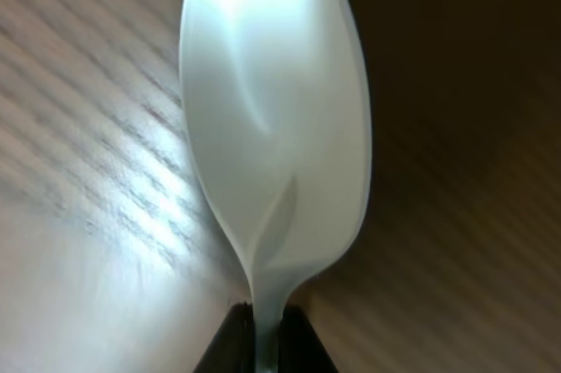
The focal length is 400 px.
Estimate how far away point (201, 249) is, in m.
0.11
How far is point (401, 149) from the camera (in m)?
0.10
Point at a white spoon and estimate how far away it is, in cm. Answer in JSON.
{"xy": [272, 61], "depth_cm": 8.2}
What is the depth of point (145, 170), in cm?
10.1
